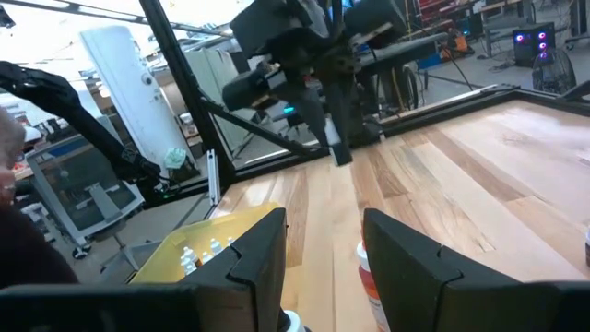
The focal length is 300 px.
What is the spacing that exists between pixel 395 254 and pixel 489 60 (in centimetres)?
462.6

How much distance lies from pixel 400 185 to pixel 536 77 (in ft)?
10.45

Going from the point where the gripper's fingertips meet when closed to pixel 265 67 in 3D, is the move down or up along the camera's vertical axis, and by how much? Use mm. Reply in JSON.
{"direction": "up", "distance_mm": 119}

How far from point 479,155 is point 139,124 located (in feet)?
11.56

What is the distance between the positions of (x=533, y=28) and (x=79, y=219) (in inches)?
180.87

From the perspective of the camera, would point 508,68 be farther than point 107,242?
Yes

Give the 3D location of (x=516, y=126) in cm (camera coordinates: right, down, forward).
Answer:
(41.1, -7.6, 55.0)

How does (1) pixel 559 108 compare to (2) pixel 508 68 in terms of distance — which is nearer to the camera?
(1) pixel 559 108

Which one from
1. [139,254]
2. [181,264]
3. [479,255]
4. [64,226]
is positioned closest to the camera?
[479,255]

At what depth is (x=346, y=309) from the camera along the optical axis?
0.30 m

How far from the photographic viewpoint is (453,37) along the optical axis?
4.01 metres

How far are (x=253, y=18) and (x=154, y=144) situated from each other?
3.56m

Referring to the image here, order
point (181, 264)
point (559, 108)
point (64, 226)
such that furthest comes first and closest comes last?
point (64, 226), point (559, 108), point (181, 264)

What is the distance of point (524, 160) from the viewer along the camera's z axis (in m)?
0.44

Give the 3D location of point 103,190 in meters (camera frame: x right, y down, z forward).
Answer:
(-1.174, 0.141, 1.812)

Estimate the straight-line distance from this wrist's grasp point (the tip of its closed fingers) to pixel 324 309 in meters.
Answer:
0.24

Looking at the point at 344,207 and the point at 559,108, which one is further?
the point at 559,108

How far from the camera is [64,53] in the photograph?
3.41m

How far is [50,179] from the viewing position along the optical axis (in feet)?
5.44

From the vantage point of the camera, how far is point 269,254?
0.07 meters

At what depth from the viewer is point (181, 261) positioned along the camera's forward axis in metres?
0.43

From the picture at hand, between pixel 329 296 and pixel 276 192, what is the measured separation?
1.115 ft

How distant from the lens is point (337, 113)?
28.2 cm

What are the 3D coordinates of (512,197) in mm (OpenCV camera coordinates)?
(275, 39, 375)

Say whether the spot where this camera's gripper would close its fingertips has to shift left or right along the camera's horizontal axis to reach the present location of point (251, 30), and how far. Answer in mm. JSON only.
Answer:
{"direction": "left", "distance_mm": 48}

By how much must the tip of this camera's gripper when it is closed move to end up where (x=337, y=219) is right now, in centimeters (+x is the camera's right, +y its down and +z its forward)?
(5.5, 6.3, 35.4)

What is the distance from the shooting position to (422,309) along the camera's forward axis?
0.07 m
